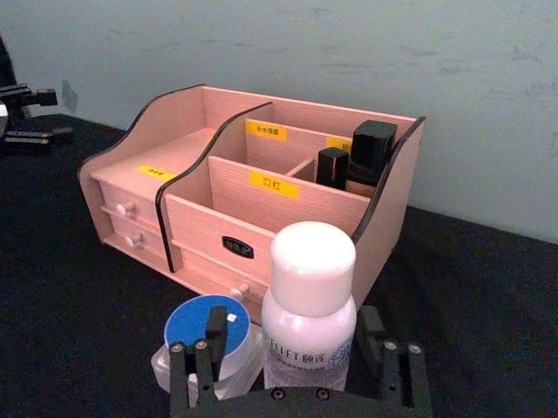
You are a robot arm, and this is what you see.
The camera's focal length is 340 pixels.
the point at x=241, y=306 or the facial cleanser at x=309, y=305 in front: the facial cleanser at x=309, y=305
sensor-to-point at x=214, y=195 distance: 34.1 centimeters
the point at x=500, y=248 camera range: 36.6 centimeters
closest between the point at x=510, y=55 and the point at x=49, y=117: the point at x=510, y=55
3D dist the facial cleanser at x=309, y=305 to the point at x=214, y=195: 22.5 centimeters
